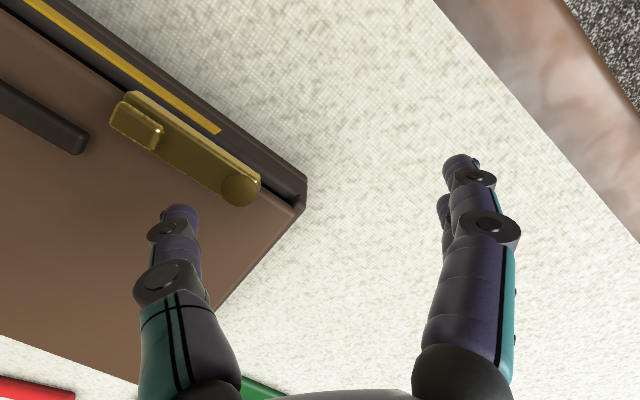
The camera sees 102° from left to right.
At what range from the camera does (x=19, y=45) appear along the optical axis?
10.2cm

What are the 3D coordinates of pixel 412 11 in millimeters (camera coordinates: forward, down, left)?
(139, -101, -49)

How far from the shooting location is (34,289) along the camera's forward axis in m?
0.154

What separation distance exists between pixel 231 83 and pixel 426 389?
166mm

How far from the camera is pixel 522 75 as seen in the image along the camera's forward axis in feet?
0.515

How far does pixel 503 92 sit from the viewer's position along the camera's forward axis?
157 millimetres

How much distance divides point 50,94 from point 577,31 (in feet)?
0.878

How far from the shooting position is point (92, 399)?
0.296 m

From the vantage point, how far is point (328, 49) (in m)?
0.147

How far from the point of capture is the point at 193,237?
0.274 ft

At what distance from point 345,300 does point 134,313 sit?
156 millimetres

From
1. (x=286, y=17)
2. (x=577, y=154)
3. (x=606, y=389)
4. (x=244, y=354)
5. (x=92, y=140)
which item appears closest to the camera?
(x=92, y=140)

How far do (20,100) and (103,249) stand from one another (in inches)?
3.05

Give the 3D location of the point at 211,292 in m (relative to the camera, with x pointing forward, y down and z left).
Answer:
(0.158, 0.056, 0.066)

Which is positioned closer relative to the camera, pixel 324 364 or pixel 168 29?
pixel 168 29

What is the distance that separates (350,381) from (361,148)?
259mm

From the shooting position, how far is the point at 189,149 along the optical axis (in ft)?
0.354

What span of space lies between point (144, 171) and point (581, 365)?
436 millimetres

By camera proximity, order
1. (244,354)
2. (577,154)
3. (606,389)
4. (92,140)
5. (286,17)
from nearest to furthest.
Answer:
(92,140) → (286,17) → (577,154) → (244,354) → (606,389)

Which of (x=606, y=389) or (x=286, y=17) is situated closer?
(x=286, y=17)

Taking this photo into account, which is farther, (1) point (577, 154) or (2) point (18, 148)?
(1) point (577, 154)

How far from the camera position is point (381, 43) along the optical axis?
145 mm

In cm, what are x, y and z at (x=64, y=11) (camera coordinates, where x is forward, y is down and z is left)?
(12.3, -8.9, 12.1)
